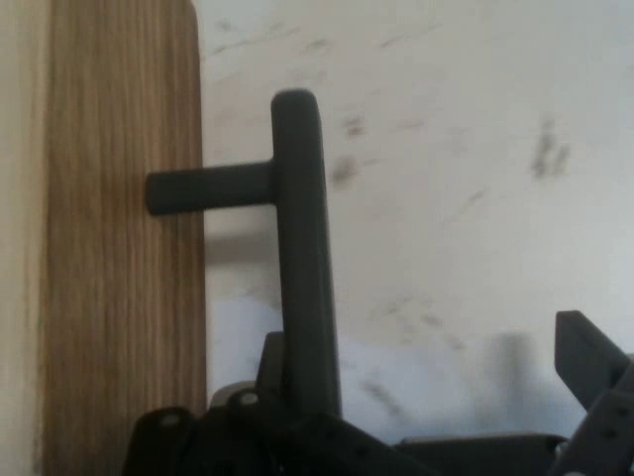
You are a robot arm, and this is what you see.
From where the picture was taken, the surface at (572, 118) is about 9.3 inches away.
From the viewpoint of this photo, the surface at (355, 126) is 9.7 inches away.
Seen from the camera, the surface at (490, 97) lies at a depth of 9.5 inches.
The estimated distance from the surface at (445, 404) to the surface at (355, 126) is 4.5 inches.
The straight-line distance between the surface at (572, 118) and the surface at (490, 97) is 1.3 inches.
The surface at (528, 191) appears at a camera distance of 9.2 inches.
